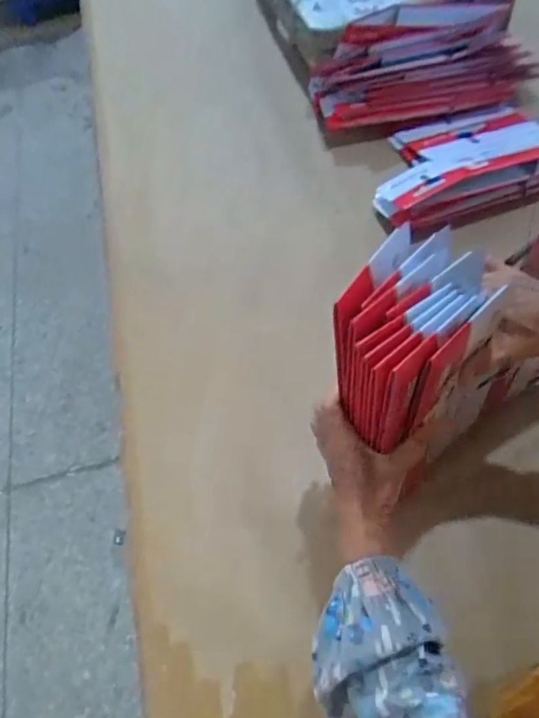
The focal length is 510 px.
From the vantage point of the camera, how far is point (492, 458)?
642 millimetres

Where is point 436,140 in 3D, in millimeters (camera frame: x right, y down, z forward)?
(292, -382, 883)

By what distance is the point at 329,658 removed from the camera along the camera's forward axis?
1.346 feet

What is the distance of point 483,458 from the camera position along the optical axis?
642 millimetres

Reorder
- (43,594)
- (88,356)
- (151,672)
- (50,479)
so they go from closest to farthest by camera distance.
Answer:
(151,672)
(43,594)
(50,479)
(88,356)

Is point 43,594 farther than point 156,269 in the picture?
Yes

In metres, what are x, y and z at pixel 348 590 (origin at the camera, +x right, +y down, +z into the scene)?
(0.066, 0.191, 0.423)

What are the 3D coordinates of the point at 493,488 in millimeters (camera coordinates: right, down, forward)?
(278, 160, 631)

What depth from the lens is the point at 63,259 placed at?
67.18 inches

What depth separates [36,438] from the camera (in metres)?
1.463

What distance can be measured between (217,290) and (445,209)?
43.7 centimetres

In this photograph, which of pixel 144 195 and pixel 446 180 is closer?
pixel 446 180

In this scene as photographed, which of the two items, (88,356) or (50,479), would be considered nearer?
(50,479)

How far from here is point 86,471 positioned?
4.611 ft

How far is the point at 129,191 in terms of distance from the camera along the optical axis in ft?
3.147

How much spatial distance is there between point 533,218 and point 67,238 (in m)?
1.447

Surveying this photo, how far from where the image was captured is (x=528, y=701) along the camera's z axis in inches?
17.79

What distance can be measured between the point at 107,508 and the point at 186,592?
835 mm

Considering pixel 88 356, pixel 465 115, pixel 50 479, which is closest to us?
pixel 465 115

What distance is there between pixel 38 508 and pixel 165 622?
916mm

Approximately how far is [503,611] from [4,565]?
1.184m

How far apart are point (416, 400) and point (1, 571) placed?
1.258 metres

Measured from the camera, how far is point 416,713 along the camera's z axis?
1.168 ft
